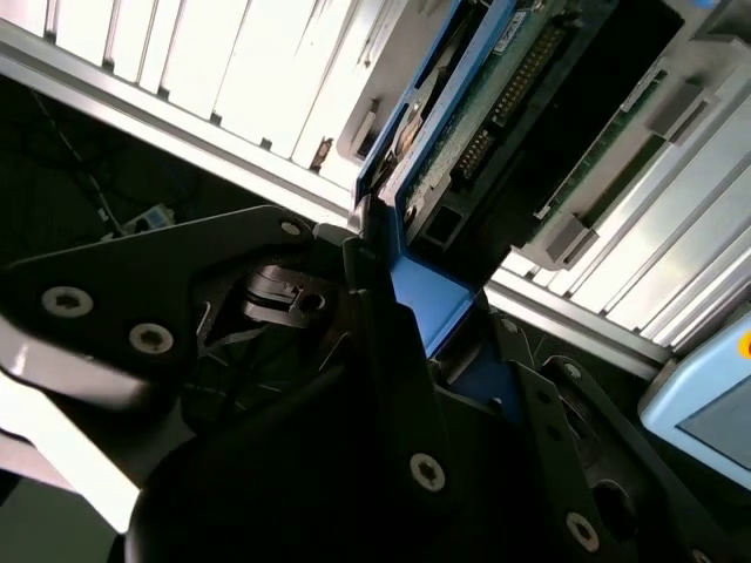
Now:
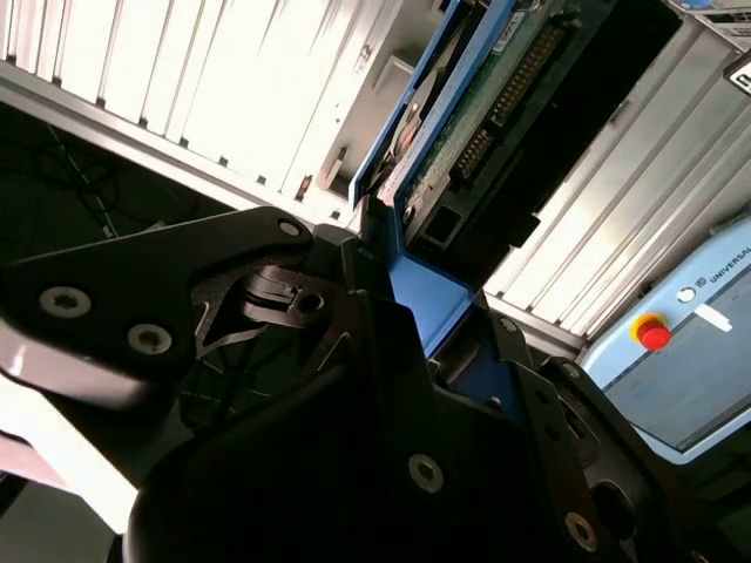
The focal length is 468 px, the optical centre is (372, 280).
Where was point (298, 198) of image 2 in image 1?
[314, 169]
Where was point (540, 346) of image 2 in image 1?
[612, 359]
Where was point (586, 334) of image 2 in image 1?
[670, 345]
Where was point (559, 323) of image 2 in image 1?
[638, 331]
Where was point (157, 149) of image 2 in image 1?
[129, 102]
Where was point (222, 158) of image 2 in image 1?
[213, 115]
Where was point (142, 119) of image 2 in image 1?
[107, 60]
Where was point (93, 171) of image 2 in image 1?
[86, 149]
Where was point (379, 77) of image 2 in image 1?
[427, 0]
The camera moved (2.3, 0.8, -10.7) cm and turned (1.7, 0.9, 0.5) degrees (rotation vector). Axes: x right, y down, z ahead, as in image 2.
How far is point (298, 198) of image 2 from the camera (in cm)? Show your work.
Match in image 1: (314, 169)
Lens distortion: small
Without the rotation = (314, 169) rotated by (-1.7, -0.9, -0.5) degrees = (306, 184)
Shift in y = 184 - 198 = -14 px
Pixels from centre = 184 - 280 = -96 px
Depth = (focal length × move down - pixels from centre × move ahead) / shift = (468 × 0.8 - (-96) × (-10.7)) / (-14) = (374.4 - 1027.2) / (-14) = -652.8 / (-14) = 46.6 cm
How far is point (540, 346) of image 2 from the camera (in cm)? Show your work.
Match in image 1: (612, 359)
Lens distortion: small
Without the rotation = (612, 359) rotated by (-1.7, -0.9, -0.5) degrees = (605, 371)
Shift in x = 605 - 540 = 65 px
Pixels from centre = 605 - 372 = 233 px
Depth = (focal length × move right - pixels from centre × move ahead) / shift = (468 × 2.3 - 233 × (-10.7)) / 65 = (1076.4 - (-2493.1)) / 65 = 3569.5 / 65 = 54.9 cm
